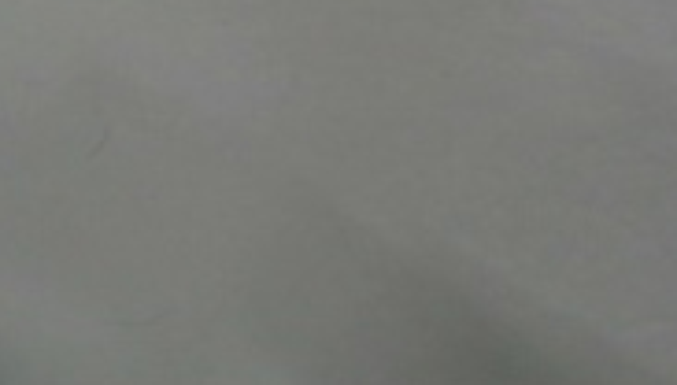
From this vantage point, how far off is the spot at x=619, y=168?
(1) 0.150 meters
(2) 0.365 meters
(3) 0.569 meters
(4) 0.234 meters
(1) 0.150 meters
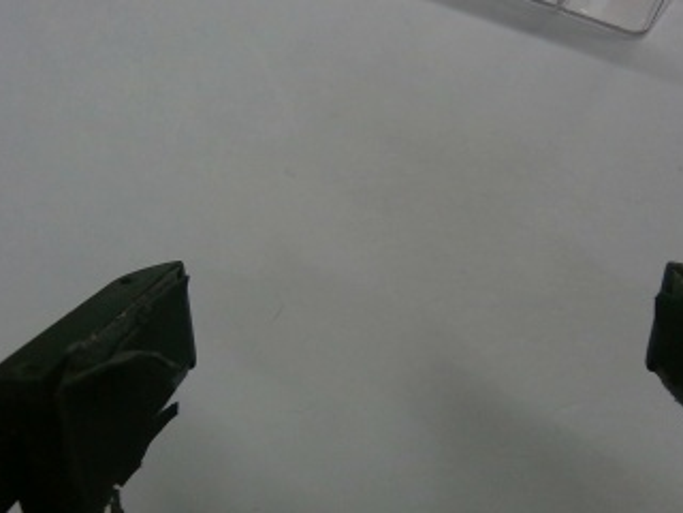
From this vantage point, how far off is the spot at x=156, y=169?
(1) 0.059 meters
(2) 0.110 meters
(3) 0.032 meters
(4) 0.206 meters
(4) 0.206 meters
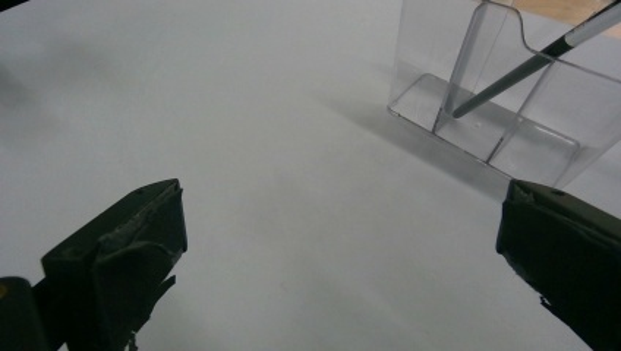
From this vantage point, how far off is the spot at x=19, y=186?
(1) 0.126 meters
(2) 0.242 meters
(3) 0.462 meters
(2) 0.242 meters
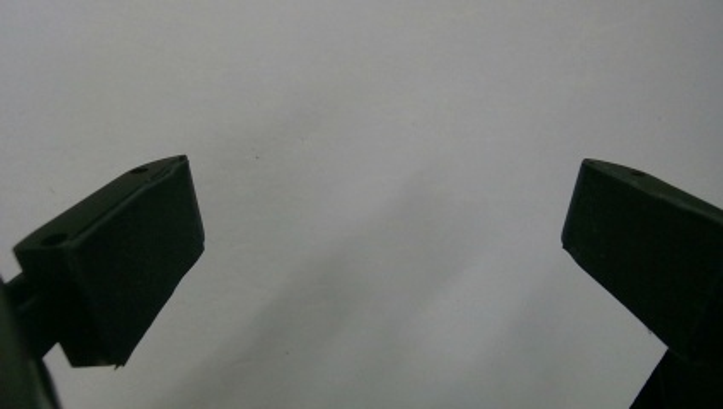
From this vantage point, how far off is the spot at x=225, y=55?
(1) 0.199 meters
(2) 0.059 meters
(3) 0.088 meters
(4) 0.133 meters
(1) 0.199 meters
